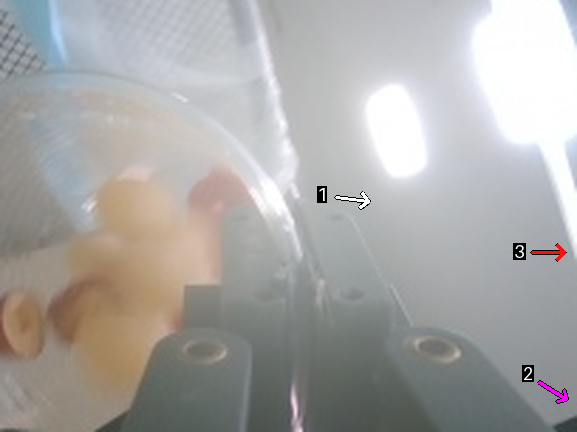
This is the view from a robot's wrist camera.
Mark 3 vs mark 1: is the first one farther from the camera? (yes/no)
no
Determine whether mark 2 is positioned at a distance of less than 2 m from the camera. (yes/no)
no
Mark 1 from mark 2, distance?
around 1.27 m
